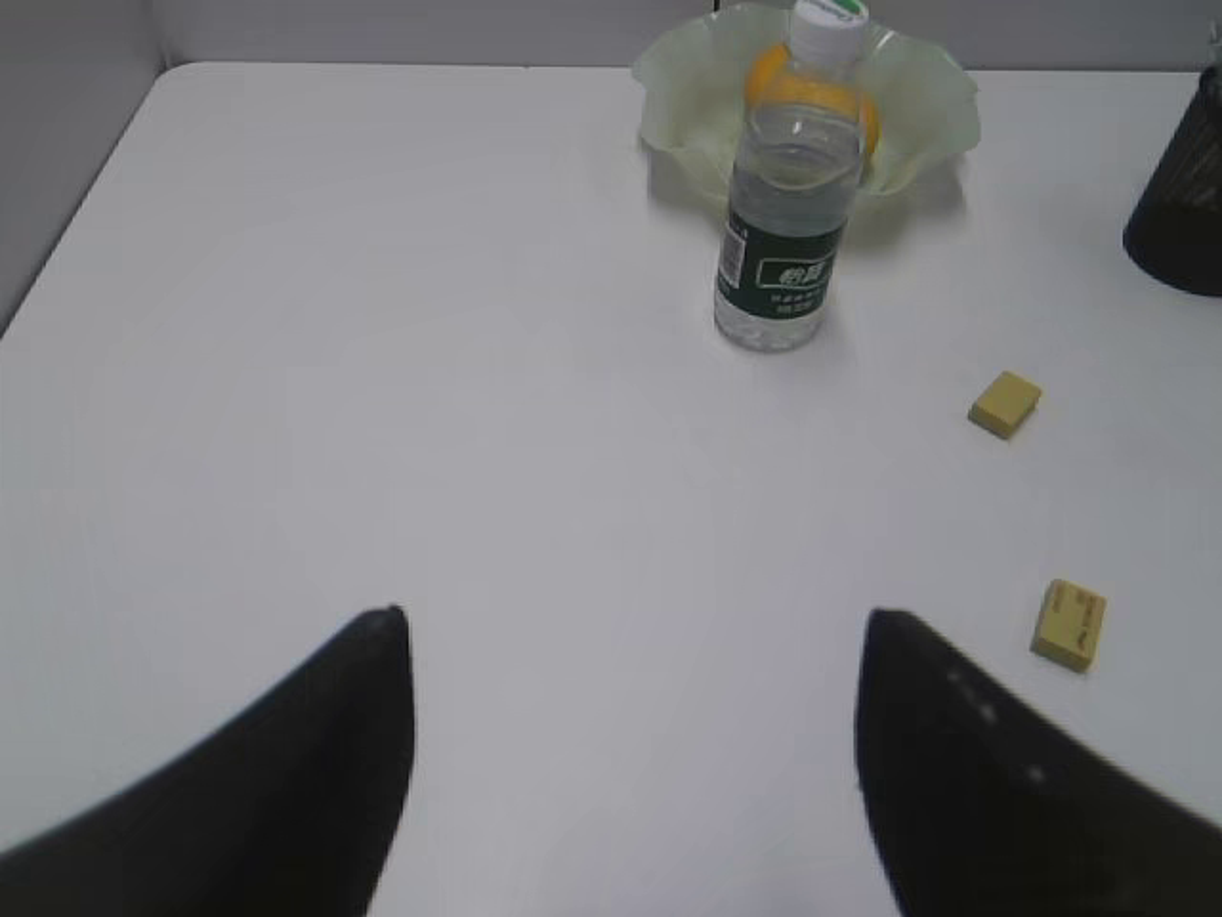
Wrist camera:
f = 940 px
Carrying the pen holder located at (1173, 234) to the bottle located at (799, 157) means a horizontal move to the left in the frame.
Carrying the small yellow eraser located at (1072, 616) to the bottle means a horizontal move to the left in the frame.
For the small yellow eraser versus the pen holder located at (1173, 234) in the camera frame, the vertical direction is down.
The small yellow eraser is the target; the vertical direction the bottle needs to travel in the image is down.
